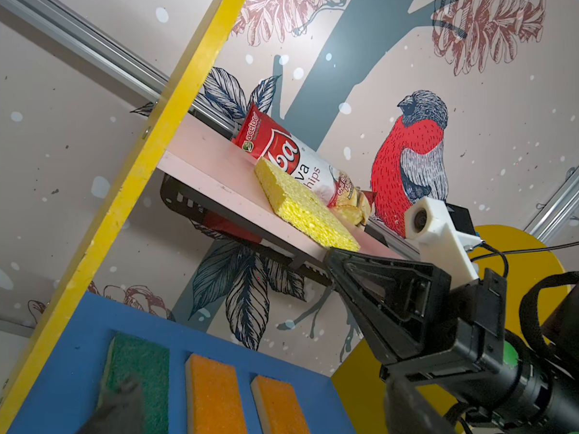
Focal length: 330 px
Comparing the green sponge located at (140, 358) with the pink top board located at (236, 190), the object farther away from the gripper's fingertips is the green sponge.
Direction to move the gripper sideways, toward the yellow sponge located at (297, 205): right.
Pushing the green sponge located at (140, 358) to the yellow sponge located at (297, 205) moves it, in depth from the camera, closer
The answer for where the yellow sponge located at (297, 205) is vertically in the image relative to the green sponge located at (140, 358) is up.
